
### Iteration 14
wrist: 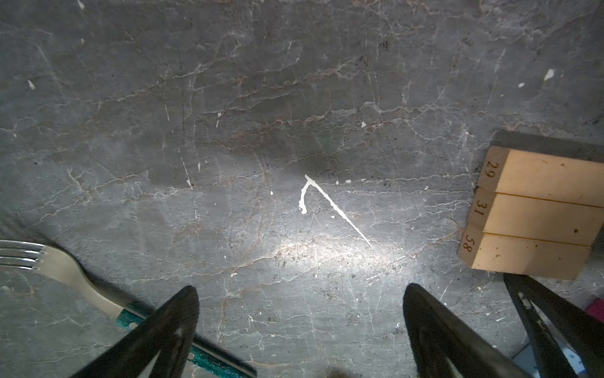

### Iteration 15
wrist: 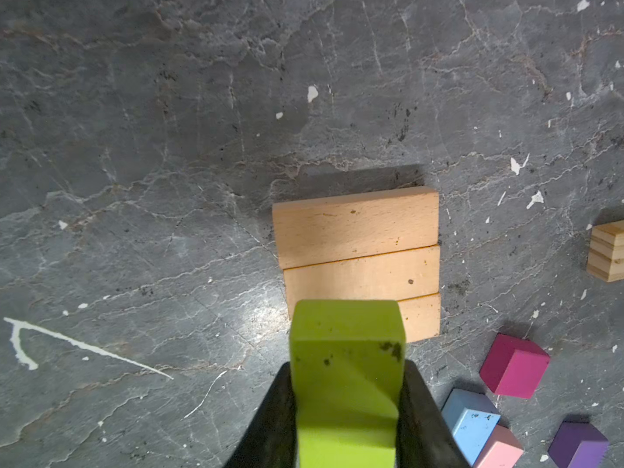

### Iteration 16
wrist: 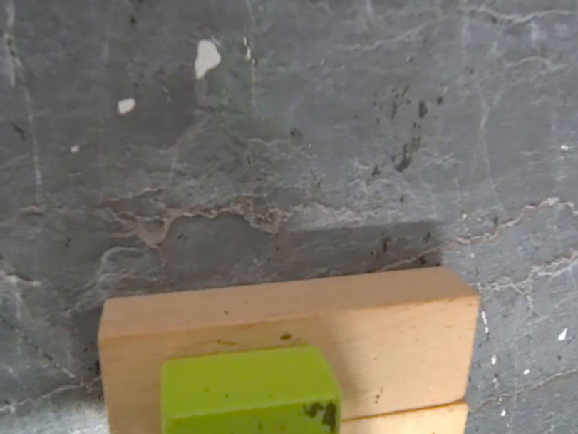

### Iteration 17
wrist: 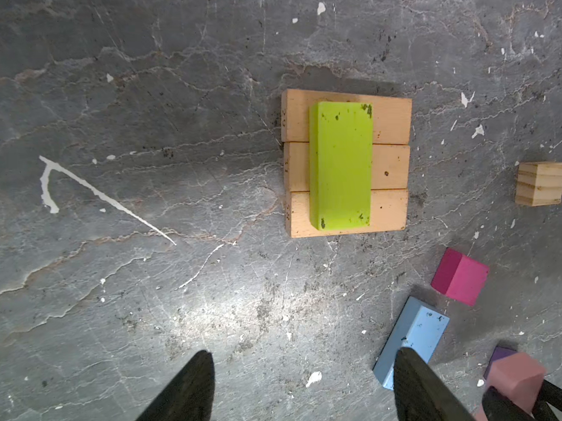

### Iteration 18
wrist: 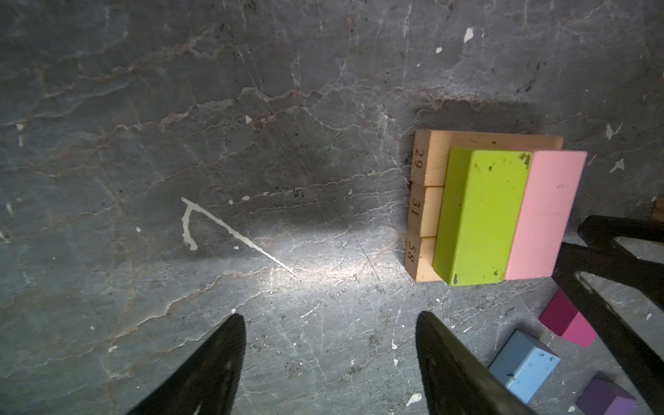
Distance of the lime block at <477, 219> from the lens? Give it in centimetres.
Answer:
10.4 cm.
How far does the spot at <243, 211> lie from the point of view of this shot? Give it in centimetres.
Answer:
11.5 cm.
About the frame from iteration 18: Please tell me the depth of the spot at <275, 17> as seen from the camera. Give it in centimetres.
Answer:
9.8 cm.
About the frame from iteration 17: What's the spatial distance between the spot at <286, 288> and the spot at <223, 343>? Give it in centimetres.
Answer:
4.9 cm.
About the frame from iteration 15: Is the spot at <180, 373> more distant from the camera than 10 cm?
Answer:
Yep.
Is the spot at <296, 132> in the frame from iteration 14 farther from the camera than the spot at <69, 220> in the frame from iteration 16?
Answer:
Yep.
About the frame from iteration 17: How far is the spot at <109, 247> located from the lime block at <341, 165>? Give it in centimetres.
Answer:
12.5 cm.
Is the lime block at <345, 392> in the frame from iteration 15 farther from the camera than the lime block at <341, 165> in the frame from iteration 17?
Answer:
Nope.
